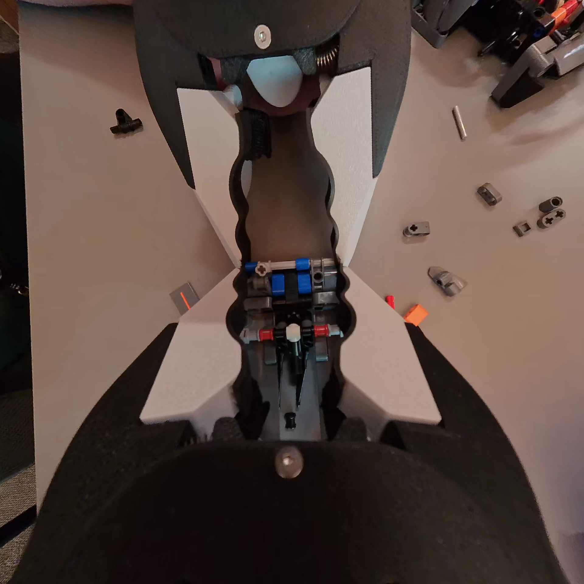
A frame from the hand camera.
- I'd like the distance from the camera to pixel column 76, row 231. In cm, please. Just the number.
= 18.8
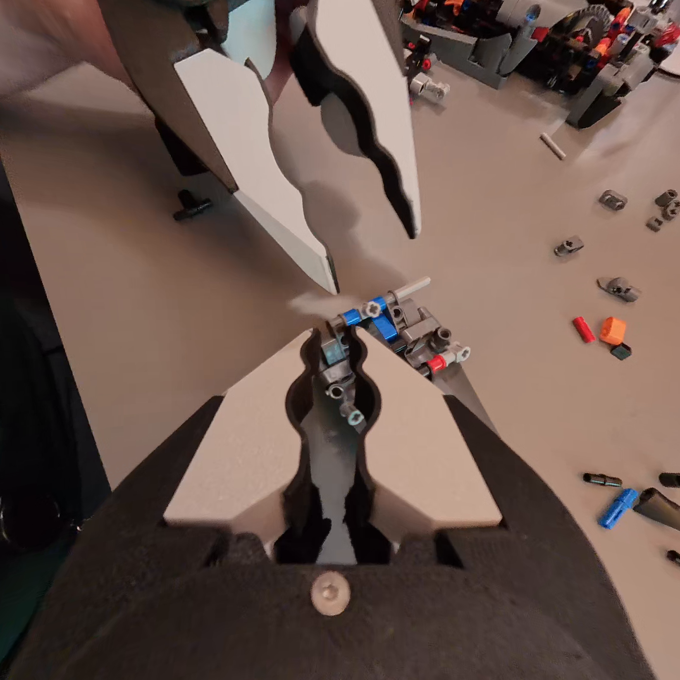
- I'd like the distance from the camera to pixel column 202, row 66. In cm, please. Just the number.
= 12.0
